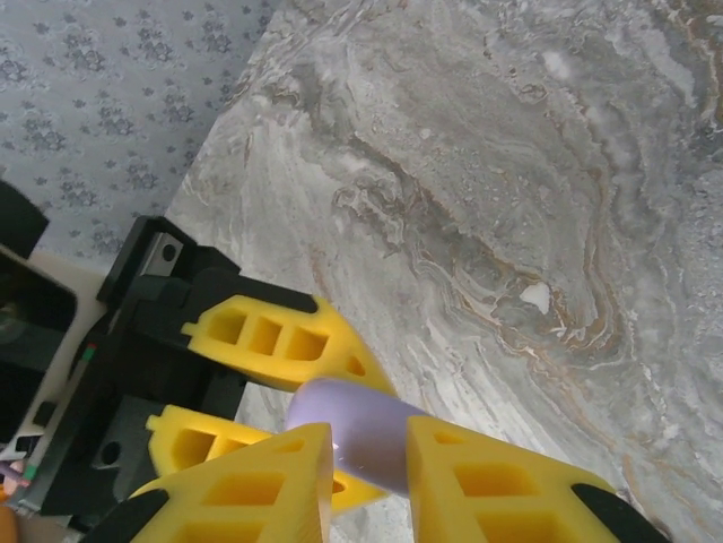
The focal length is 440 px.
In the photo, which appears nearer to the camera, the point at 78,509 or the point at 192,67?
the point at 78,509

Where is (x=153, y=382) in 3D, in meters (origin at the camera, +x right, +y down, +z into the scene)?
(-0.066, 0.035, 0.139)

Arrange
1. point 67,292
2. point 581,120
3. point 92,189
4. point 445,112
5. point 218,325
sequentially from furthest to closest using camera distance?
1. point 92,189
2. point 445,112
3. point 581,120
4. point 218,325
5. point 67,292

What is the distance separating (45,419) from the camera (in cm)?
12.5

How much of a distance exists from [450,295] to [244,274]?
0.256 metres

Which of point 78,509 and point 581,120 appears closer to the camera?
point 78,509

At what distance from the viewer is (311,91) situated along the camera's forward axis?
0.511 metres

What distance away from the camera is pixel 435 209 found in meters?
0.366

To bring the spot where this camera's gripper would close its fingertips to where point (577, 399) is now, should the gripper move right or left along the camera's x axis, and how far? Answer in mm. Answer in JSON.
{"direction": "right", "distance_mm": 130}

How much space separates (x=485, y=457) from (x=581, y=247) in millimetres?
255

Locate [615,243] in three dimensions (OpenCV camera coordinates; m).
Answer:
(0.160, -0.018, 0.277)

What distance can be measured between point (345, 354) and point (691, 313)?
0.224m

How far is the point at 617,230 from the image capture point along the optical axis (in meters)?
0.279

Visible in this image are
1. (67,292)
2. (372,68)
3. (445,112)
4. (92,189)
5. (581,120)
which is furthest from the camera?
(92,189)

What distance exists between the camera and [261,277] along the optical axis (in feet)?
1.570

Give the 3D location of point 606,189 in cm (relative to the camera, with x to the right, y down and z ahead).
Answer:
(16.0, -5.4, 28.8)

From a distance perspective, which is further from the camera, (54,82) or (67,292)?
(54,82)

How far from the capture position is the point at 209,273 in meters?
0.137

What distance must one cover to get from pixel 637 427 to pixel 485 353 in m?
0.098

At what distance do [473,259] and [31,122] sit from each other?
0.570m

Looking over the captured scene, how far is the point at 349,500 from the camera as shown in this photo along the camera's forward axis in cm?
11.4

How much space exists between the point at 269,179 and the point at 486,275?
0.978ft

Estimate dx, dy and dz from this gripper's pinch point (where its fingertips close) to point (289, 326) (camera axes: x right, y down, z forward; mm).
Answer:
(-23, -19, 37)

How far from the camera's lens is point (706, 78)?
270mm

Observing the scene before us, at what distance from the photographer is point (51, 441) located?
0.396 ft

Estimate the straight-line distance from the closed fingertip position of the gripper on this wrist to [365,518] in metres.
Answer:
0.283

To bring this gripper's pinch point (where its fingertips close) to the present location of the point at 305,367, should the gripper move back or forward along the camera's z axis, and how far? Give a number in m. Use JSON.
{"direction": "forward", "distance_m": 0.032}
